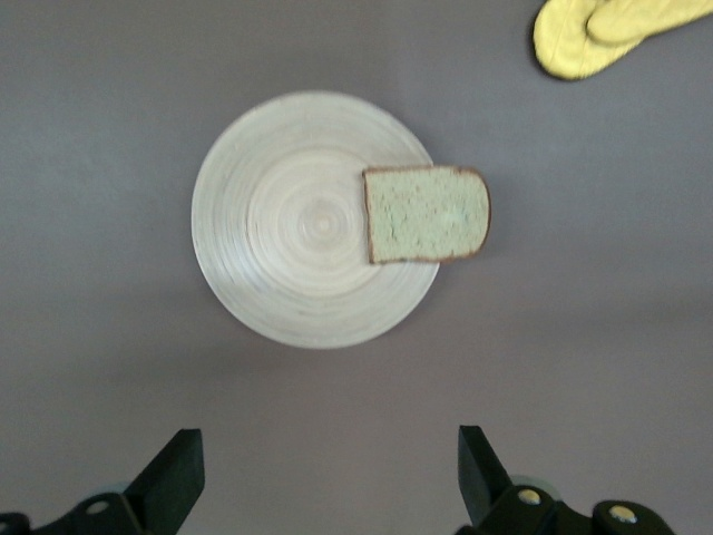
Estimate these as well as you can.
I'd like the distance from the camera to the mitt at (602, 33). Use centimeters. 48.8 cm
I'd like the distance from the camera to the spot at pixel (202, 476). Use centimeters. 15.6 cm
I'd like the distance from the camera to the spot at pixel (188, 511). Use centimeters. 13.8 cm
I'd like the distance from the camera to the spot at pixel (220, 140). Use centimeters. 49.4 cm
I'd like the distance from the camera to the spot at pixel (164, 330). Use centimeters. 56.8 cm
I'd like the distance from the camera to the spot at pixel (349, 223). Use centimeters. 53.9 cm
